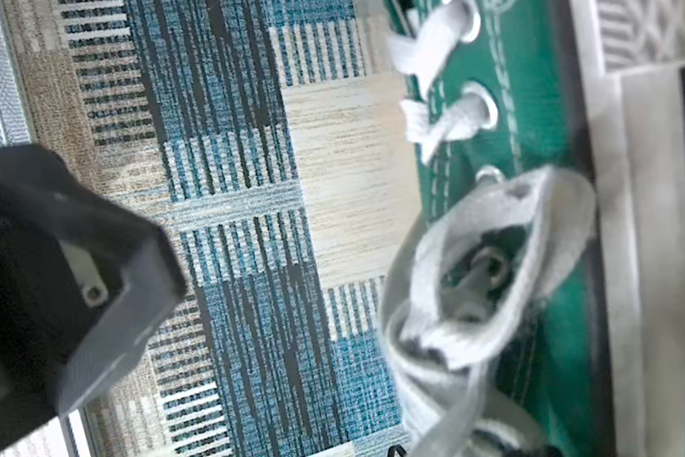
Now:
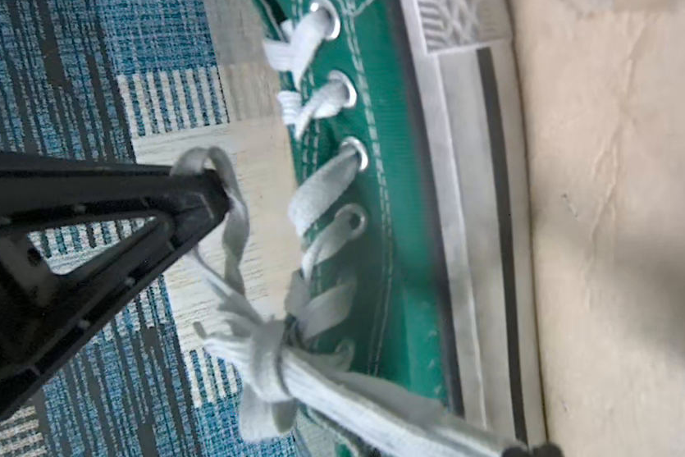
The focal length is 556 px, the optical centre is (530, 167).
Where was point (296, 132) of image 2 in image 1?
[423, 154]
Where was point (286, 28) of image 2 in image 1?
[413, 19]
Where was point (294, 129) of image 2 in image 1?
[420, 149]
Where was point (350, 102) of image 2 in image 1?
[490, 123]
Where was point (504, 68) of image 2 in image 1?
out of view
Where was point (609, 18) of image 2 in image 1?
out of view
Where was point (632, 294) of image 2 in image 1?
out of view
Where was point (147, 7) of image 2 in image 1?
out of view
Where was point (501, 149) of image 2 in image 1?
out of view
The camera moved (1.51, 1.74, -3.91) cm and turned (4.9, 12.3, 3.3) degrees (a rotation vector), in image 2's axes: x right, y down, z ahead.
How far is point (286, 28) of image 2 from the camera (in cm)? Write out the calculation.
In image 1: (413, 19)
Lens distortion: small, but non-square pixels can throw off triangulation
Estimated depth ≈ 15.0 cm
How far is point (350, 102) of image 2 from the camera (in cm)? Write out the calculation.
In image 1: (490, 123)
Lens distortion: small
With the camera's turn undone = (490, 123) rotated by (-4.9, -12.3, -3.3) degrees = (365, 176)
Shift in y = 176 - 102 = 74 px
Pixels from centre = 176 - 167 = 9 px
Depth = (focal length * move down - pixels from centre * move ahead) / shift = (556 * 1.74 - 9 * (-3.91)) / 74 = (967.44 - (-35.19)) / 74 = 1002.63 / 74 = 13.5 cm
